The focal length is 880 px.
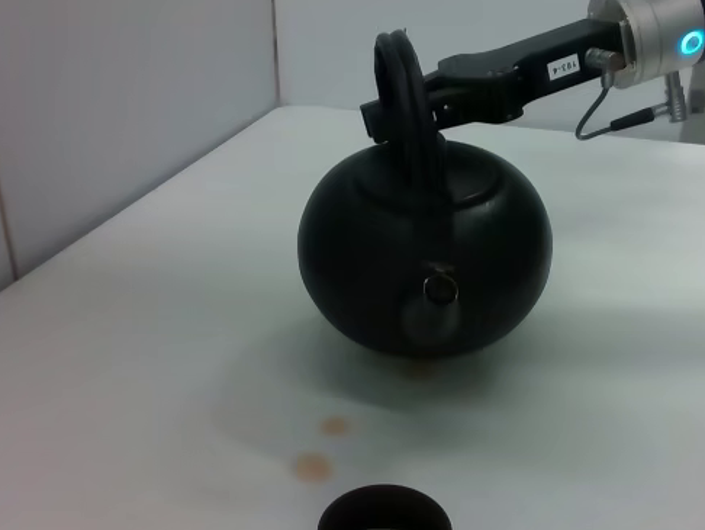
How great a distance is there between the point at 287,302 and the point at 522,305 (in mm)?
169

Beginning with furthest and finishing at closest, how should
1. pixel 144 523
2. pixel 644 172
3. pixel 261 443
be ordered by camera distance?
pixel 644 172
pixel 261 443
pixel 144 523

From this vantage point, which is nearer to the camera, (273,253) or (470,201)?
(470,201)

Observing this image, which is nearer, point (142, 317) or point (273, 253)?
point (142, 317)

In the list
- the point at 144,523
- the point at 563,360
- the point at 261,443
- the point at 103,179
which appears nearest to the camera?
the point at 144,523

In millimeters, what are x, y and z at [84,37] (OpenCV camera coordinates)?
(-181, -155, 615)

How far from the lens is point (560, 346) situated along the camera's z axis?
498 mm

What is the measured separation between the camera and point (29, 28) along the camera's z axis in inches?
22.26

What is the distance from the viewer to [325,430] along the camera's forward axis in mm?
434

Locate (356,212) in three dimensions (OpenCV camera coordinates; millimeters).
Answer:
(2, -25, 422)

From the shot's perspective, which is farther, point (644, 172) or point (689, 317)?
point (644, 172)

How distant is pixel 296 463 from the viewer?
413 mm

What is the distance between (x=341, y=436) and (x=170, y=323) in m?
0.151

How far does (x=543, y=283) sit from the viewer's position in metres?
0.451

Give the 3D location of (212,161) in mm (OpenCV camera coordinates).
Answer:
(-121, -89, 770)

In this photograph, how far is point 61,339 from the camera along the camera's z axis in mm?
515

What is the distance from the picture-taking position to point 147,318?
1.750 feet

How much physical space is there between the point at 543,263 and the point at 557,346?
3.02 inches

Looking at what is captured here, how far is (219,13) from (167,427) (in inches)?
17.89

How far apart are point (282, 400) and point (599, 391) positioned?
0.166m

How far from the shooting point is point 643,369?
0.475 metres

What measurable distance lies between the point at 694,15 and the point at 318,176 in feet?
1.183

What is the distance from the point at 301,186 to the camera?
28.35 inches
